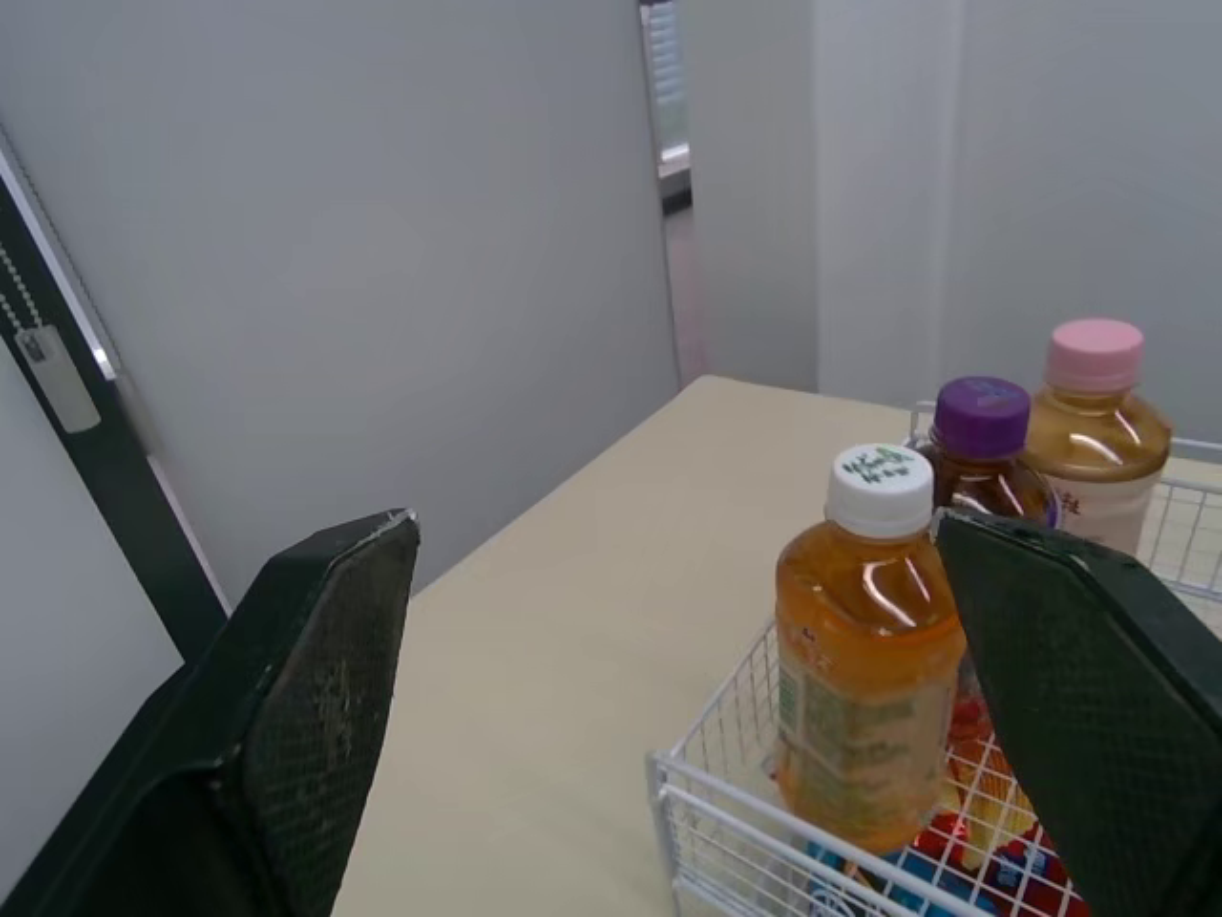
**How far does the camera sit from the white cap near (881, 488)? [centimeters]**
23.3 centimeters

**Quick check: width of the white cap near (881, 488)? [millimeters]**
31 millimeters

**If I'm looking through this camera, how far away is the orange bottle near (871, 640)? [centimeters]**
23.1 centimeters

